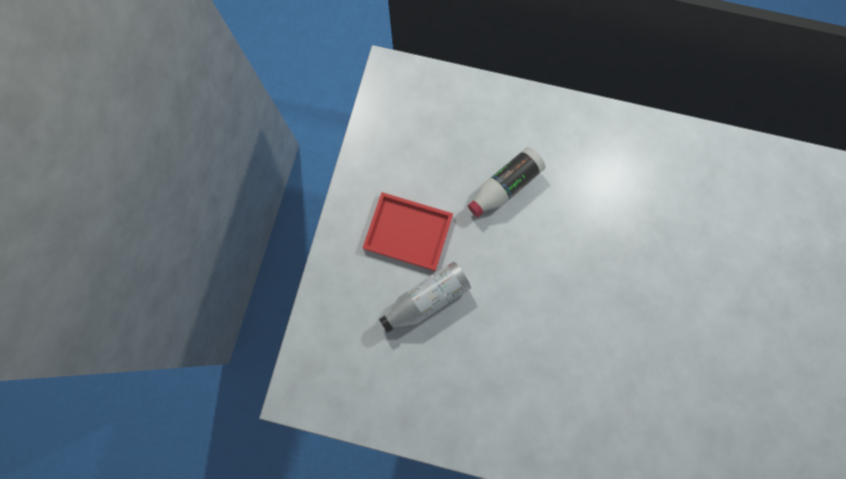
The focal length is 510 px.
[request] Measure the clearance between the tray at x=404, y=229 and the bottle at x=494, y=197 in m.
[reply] 0.029
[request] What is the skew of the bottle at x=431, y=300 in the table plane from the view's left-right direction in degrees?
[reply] 33
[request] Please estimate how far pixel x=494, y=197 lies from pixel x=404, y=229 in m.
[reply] 0.175
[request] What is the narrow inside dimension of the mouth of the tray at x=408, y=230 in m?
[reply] 0.098
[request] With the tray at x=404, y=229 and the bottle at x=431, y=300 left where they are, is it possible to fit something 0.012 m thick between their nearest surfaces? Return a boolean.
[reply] False
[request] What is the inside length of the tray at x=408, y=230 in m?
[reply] 0.127
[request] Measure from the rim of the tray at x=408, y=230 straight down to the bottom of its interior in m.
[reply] 0.011
